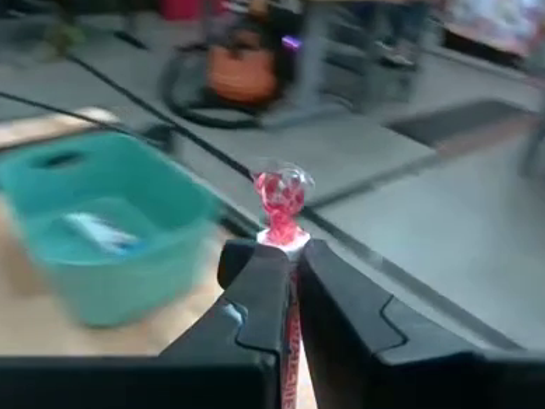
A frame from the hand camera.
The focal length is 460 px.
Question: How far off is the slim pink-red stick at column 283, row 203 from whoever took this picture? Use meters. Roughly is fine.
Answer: 0.11 m

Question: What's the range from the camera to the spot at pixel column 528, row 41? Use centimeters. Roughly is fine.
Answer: 380 cm

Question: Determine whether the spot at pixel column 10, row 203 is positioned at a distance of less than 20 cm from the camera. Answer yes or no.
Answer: no

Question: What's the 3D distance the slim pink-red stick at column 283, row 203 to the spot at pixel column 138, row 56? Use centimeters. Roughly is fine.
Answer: 414 cm

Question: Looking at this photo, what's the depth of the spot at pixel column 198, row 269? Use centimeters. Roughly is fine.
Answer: 40 cm

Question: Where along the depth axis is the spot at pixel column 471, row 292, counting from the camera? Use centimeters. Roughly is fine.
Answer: 177 cm

